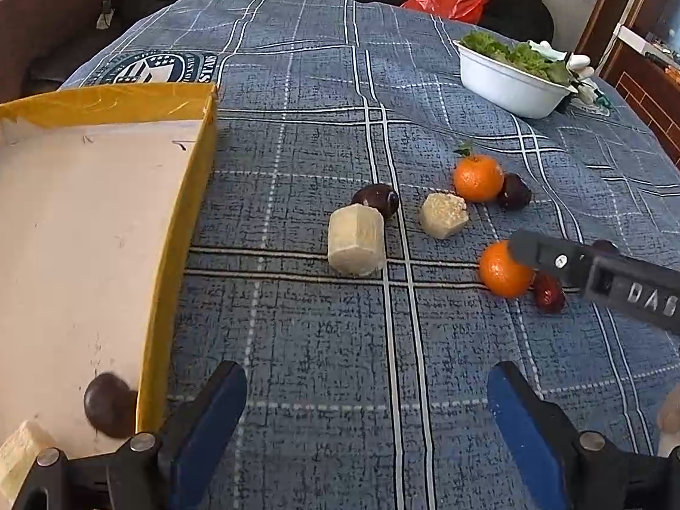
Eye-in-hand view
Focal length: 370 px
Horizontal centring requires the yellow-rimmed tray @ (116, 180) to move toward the right.
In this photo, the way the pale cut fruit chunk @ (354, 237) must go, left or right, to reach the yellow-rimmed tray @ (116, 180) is left.
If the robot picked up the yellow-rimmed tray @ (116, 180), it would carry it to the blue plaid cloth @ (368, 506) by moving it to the right in the frame.
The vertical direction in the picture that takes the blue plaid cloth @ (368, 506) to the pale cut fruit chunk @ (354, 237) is up.
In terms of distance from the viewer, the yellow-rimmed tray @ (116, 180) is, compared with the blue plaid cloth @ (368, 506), farther.
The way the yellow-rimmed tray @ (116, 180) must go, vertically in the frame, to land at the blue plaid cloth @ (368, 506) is down.
